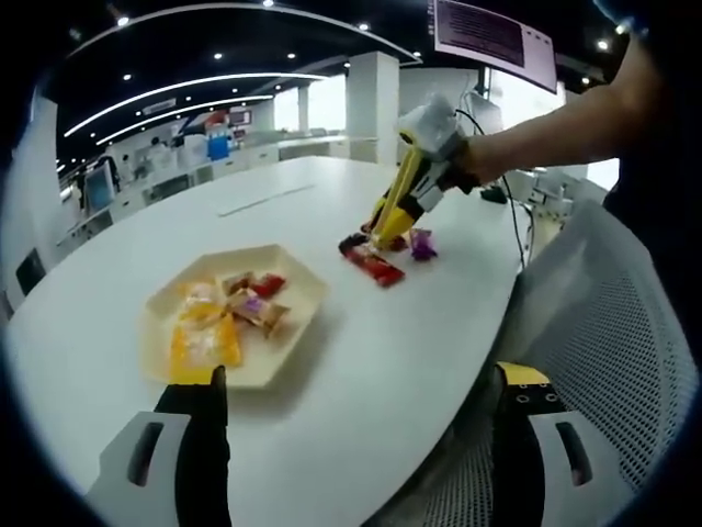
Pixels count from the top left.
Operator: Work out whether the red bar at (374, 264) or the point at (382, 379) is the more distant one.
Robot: red bar at (374, 264)
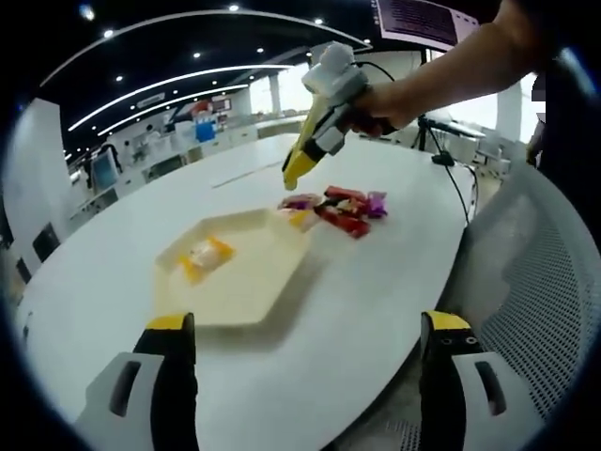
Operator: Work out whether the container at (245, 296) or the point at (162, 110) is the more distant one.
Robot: point at (162, 110)
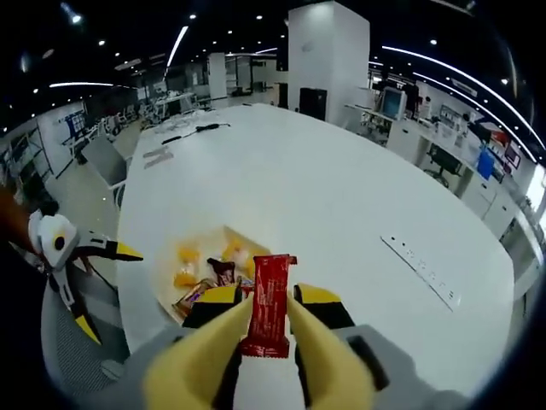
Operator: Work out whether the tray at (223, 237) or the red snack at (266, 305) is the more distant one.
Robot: tray
